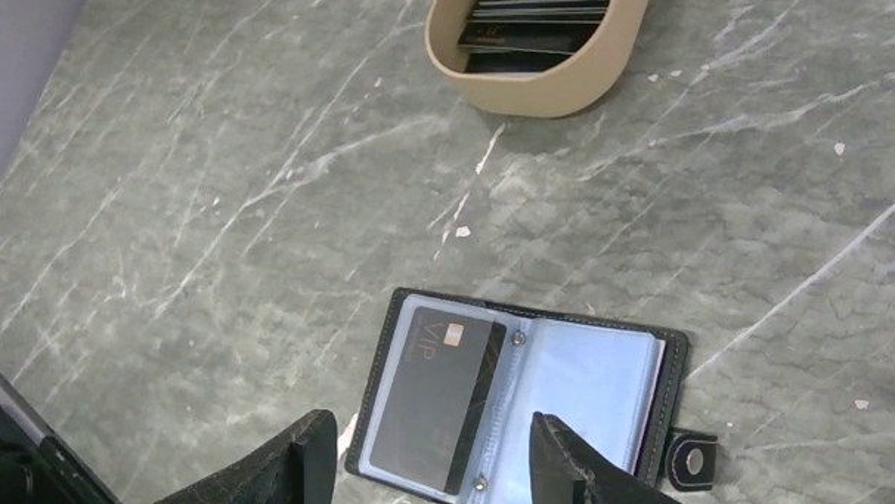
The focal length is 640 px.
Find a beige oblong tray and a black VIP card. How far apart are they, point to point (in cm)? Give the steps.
Beige oblong tray: at (551, 93), depth ≈ 31.6 cm
Black VIP card: at (442, 382), depth ≈ 32.0 cm
Difference across the image ≈ 15.2 cm
Depth difference = 32.0 − 31.6 = 0.4 cm
Distance = √(difference across the image² + depth difference²) = √(15.2² + 0.4²) = 15.2 cm
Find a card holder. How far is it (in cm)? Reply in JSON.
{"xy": [590, 370], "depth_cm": 28.7}
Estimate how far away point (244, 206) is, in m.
0.437
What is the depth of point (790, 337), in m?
0.261
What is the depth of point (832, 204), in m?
0.265
